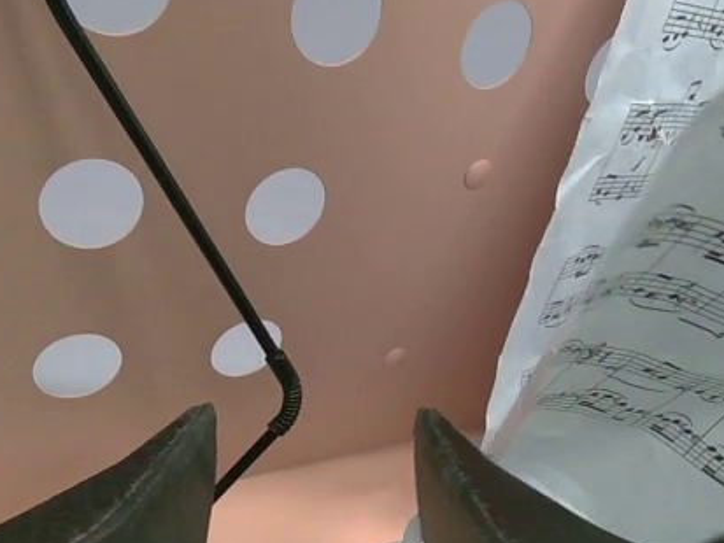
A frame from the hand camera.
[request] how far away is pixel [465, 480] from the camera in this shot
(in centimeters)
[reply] 9.8 cm.
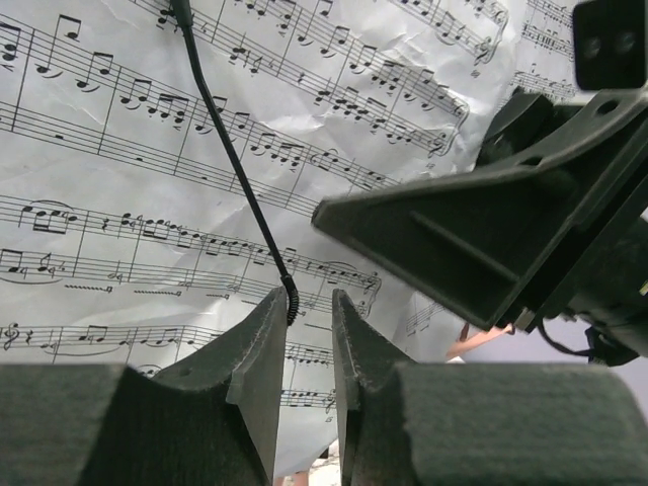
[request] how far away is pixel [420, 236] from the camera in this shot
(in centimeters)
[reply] 15.6 cm.
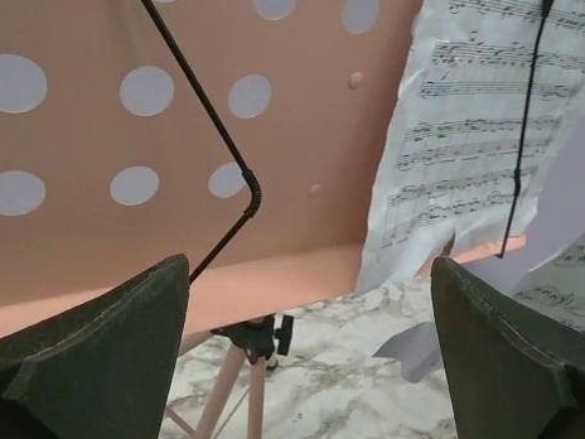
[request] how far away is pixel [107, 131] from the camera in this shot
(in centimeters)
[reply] 18.7 cm.
